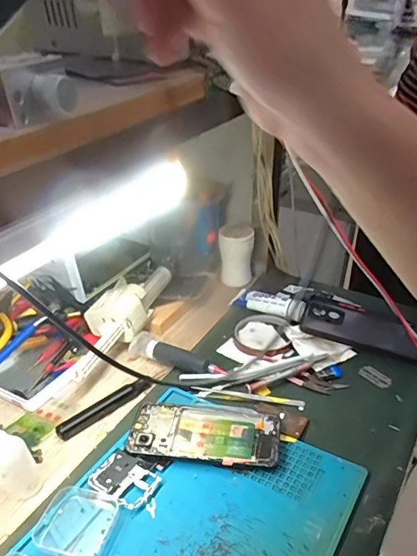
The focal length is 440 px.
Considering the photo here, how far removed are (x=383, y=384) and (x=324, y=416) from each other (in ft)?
0.32

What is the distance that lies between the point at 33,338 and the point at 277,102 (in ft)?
1.54

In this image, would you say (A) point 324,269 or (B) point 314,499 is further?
(A) point 324,269

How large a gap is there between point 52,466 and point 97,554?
123mm

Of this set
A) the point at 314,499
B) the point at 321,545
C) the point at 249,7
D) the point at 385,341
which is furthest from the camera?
the point at 385,341

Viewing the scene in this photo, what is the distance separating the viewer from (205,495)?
39.5cm

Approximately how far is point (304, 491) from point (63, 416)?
286mm

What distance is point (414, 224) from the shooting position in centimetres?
26.2

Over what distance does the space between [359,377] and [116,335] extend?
1.031 feet

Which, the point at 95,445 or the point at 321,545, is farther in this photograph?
the point at 95,445

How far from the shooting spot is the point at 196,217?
702 millimetres

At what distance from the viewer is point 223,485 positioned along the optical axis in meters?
0.41

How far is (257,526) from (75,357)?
0.34 m

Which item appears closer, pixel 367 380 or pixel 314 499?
pixel 314 499

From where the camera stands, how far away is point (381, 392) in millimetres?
514

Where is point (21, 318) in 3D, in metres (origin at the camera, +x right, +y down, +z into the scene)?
(-0.248, 0.062, 0.618)

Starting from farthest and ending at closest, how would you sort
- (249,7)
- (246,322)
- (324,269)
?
(324,269)
(246,322)
(249,7)

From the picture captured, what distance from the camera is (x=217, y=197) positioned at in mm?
715

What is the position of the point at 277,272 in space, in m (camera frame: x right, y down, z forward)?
(0.115, 0.001, 0.753)

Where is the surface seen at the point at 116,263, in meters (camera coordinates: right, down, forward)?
(-0.158, -0.013, 0.828)

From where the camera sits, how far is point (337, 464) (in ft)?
1.37

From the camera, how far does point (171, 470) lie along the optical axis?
42.1 centimetres

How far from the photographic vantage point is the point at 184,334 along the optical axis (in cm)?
64.1
